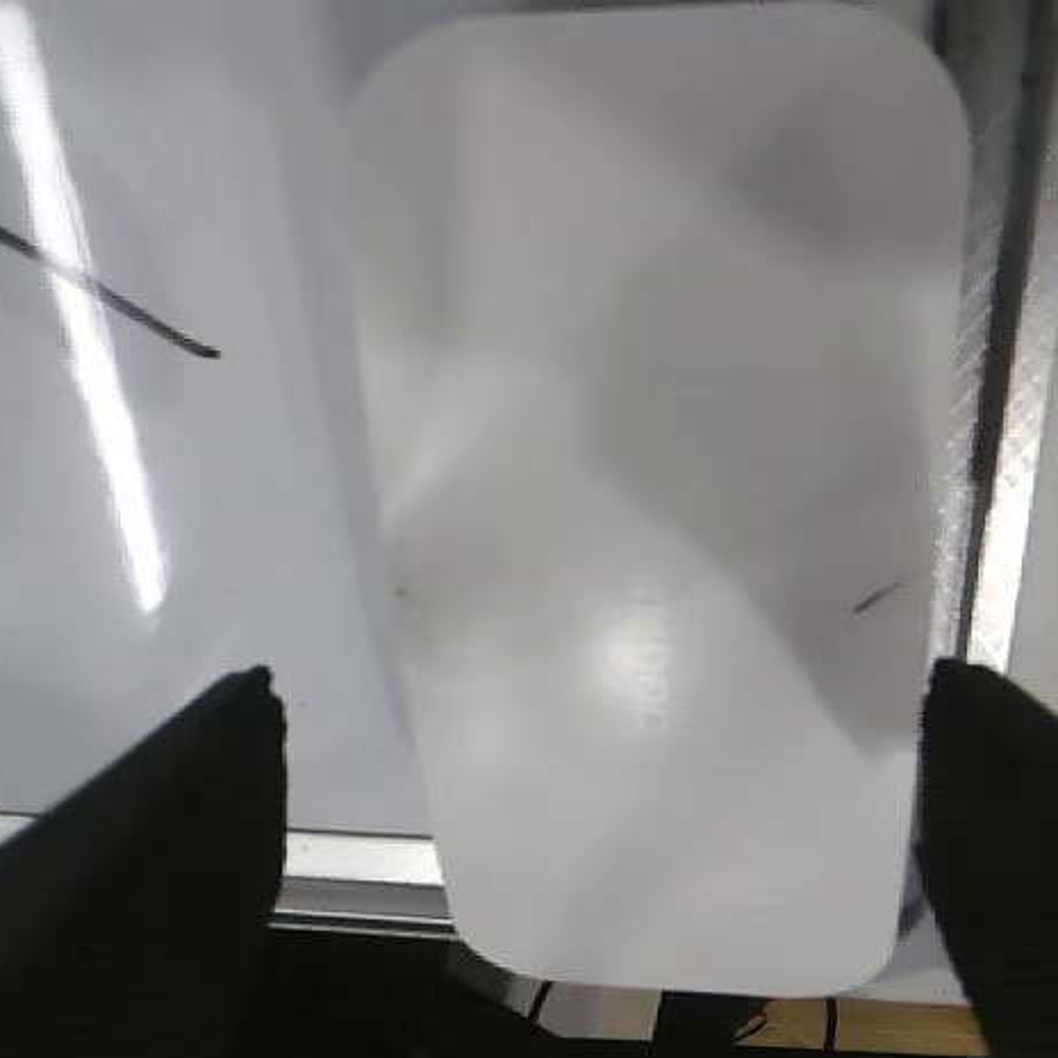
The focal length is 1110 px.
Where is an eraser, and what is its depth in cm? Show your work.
Pixel: (660, 501)
Endpoints: (374, 498), (943, 498)
Apparent size = 943 − 374 = 569 px
Physical size ≈ 6.2 cm
Distance = focal length × physical size / apparent size = 1110 × 6.2 / 569 = 12.1 cm
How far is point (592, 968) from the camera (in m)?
0.160
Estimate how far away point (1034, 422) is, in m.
0.146
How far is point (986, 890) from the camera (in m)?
0.103
